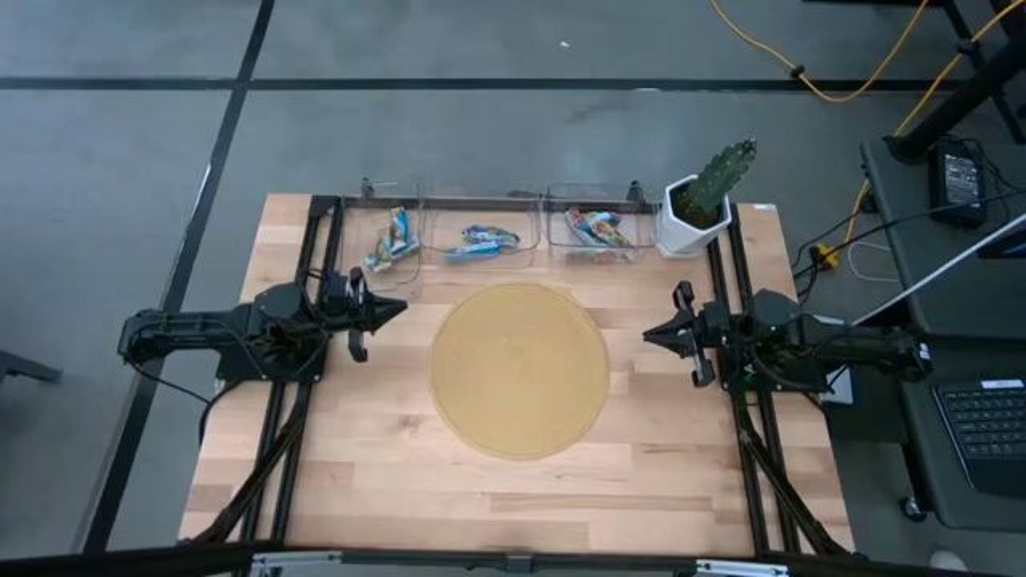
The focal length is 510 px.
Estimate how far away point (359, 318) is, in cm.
86.6
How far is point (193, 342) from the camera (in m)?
0.914
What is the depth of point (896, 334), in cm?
86.0
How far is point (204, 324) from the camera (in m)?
0.865
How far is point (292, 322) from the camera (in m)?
0.822
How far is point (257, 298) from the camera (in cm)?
80.1
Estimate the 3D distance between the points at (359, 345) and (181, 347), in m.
0.370
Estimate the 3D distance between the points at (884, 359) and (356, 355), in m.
0.919
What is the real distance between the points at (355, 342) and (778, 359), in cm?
73.8
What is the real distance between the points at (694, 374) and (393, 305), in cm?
53.5
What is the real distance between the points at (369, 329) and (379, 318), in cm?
2.8
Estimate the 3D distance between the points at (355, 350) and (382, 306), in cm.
9.8
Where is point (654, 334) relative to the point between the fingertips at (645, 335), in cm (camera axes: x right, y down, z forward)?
1.9, -0.2, 0.8
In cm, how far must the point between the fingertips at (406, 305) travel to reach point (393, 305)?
2.3
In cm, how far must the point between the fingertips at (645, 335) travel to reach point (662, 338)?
3.0
